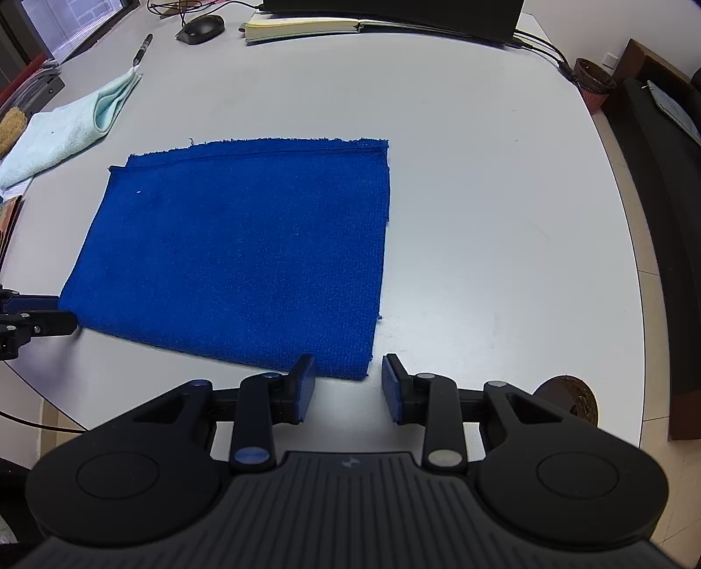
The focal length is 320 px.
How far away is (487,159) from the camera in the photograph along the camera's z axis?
228mm

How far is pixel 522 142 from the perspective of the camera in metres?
0.233

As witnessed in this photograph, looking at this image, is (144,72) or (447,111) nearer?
(447,111)

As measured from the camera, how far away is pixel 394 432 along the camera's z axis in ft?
0.542

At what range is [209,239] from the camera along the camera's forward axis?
0.215 meters

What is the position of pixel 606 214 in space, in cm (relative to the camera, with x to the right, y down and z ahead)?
(21.8, -5.9, 20.4)

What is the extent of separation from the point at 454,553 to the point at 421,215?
7.93 inches

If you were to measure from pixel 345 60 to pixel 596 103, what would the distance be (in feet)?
5.847

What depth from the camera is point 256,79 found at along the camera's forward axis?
0.951ft

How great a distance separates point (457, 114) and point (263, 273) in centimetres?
21.2

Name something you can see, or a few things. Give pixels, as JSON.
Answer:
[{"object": "pale towel", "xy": [65, 131]}]

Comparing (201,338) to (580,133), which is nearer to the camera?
(201,338)

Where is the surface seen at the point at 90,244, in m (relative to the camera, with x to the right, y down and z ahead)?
(-0.227, -0.036, 0.226)

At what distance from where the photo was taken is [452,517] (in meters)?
0.041

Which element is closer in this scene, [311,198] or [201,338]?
[201,338]

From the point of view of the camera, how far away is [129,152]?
0.885 ft

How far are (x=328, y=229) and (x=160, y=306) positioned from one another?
4.98 inches

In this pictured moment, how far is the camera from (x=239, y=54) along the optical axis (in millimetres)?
319
